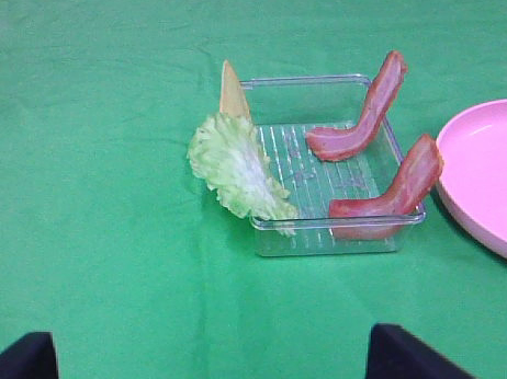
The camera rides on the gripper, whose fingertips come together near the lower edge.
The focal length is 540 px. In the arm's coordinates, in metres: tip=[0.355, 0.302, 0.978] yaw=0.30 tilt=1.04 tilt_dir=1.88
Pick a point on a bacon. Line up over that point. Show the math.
Bacon: pixel (331, 144)
Spot straight below the gripper: below the picture
Offset right in the picture ≈ 0.126 m
Offset up in the picture ≈ 0.342 m
Picture right, in the arm's axes = (cos(yaw), sin(yaw)) = (cos(0.30), sin(0.30)) = (0.955, 0.296)
Picture up, in the arm's axes = (-sin(yaw), cos(yaw)) = (-0.296, 0.955)
Move = offset right × picture right + offset up × picture up = 0.126 × (0.955, 0.296) + 0.342 × (-0.296, 0.955) = (0.019, 0.364) m
New position = tip + move = (0.355, 0.302) + (0.019, 0.364) = (0.374, 0.666) m
Distance to move = √(0.019² + 0.364²) = 0.364 m
Lined up already (within 0.02 m)? 0.364 ≥ 0.02, so no
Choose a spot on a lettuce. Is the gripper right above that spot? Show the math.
Lettuce: pixel (226, 154)
Spot straight below the gripper: below the picture
Offset right in the picture ≈ 0.018 m
Offset up in the picture ≈ 0.265 m
Picture right, in the arm's axes = (cos(yaw), sin(yaw)) = (cos(0.30), sin(0.30)) = (0.955, 0.296)
Picture up, in the arm's axes = (-sin(yaw), cos(yaw)) = (-0.296, 0.955)
Move = offset right × picture right + offset up × picture up = 0.018 × (0.955, 0.296) + 0.265 × (-0.296, 0.955) = (-0.061, 0.258) m
New position = tip + move = (0.355, 0.302) + (-0.061, 0.258) = (0.294, 0.560) m
Distance to move = √((-0.061)² + 0.258²) = 0.265 m
Lined up (within 0.02 m)? 0.265 ≥ 0.02, so no
